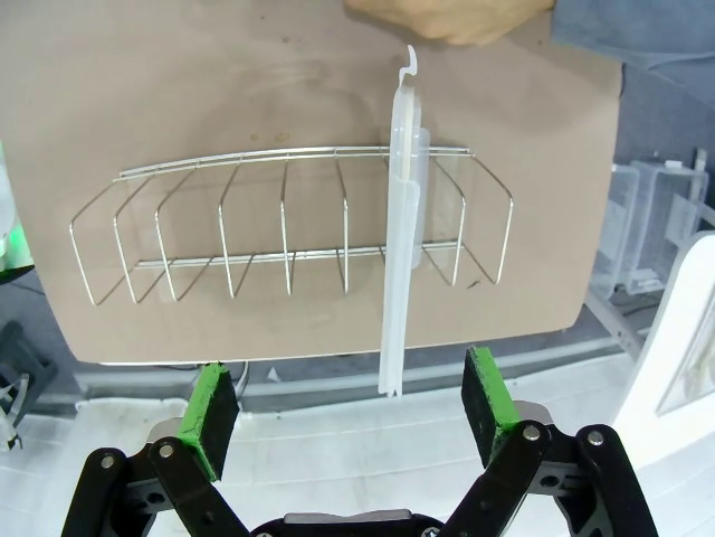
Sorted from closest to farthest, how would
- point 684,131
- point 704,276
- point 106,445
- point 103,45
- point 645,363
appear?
point 103,45 → point 704,276 → point 645,363 → point 684,131 → point 106,445

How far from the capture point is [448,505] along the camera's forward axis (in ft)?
3.973

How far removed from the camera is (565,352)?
1701 mm

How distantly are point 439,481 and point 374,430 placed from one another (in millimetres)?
339

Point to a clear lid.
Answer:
(400,225)

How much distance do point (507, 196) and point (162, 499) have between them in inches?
13.33

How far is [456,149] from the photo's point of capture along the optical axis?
1.045 ft

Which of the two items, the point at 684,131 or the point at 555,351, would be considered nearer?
the point at 684,131

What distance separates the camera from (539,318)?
0.406m

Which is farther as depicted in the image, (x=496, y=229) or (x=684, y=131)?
(x=684, y=131)

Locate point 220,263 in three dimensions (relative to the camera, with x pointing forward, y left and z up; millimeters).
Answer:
(346, 126, 11)

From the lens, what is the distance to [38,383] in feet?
4.857

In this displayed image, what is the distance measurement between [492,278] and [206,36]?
33.1cm

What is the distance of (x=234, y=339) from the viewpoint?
1.276 feet

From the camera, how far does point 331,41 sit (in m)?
0.276

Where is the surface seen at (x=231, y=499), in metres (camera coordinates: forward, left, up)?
(1.284, 0.479, -0.820)

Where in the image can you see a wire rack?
(225,225)

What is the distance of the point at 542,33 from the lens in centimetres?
27.6

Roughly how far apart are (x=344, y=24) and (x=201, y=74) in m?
0.118
